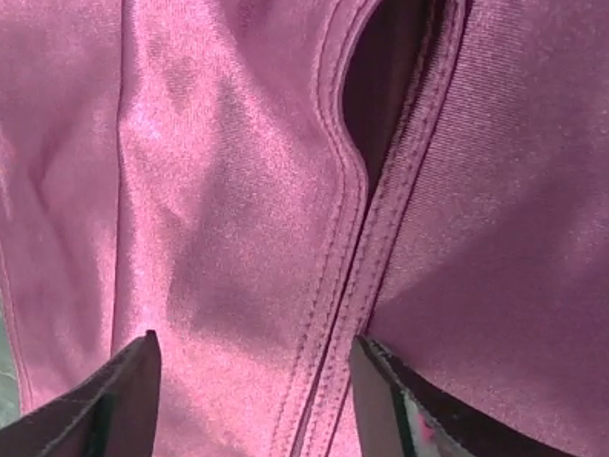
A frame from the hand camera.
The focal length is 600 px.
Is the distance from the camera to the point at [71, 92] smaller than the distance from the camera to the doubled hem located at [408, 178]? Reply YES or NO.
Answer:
NO
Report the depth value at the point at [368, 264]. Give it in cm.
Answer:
~13.5 cm
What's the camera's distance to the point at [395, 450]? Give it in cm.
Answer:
~9.9 cm
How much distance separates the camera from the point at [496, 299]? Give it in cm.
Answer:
~12.6 cm
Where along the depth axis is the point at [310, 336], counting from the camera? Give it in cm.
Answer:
~14.8 cm
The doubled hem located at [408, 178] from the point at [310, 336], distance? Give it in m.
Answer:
~0.048 m
